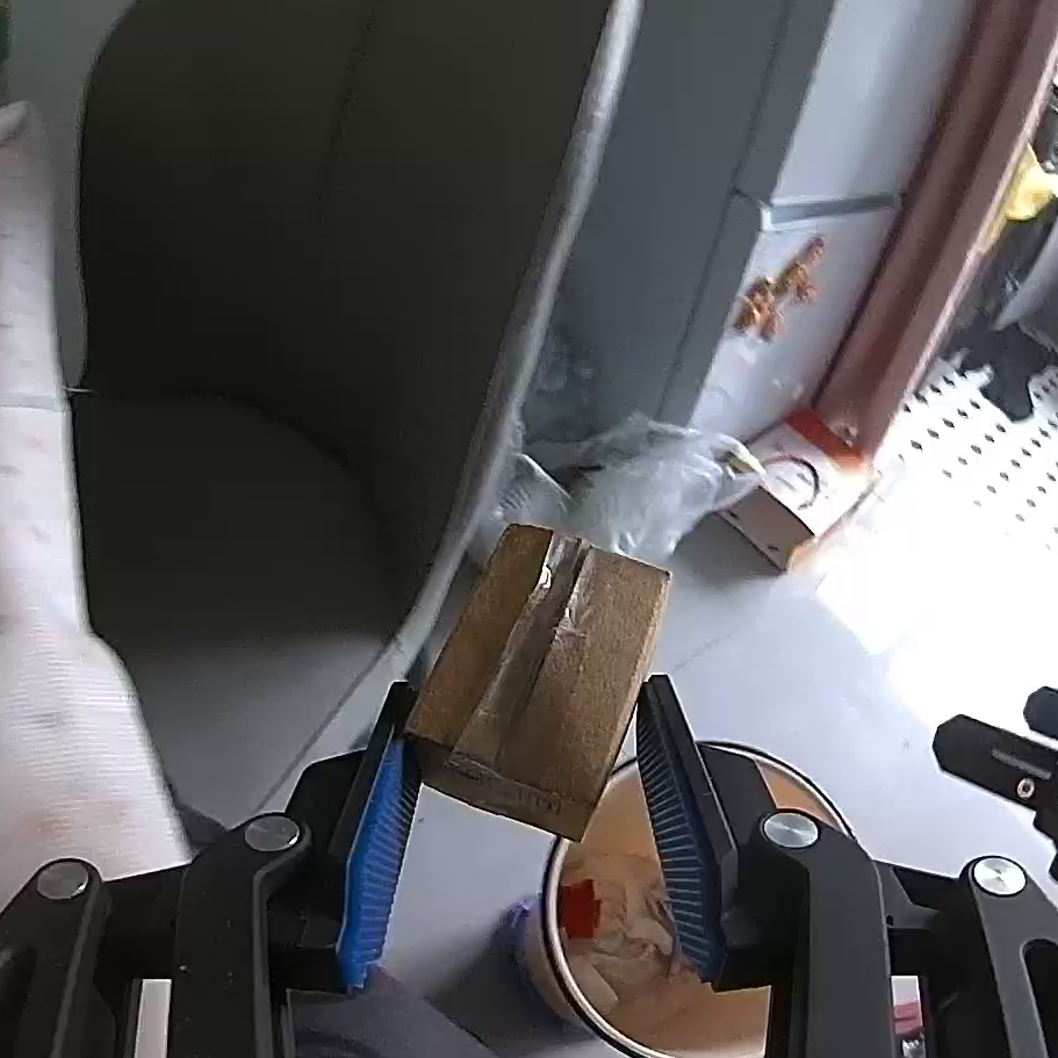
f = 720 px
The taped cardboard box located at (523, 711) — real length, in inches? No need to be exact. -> 2 in.
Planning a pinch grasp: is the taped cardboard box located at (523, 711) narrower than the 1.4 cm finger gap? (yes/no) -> No.
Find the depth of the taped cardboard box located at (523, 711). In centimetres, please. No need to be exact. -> 11 cm.
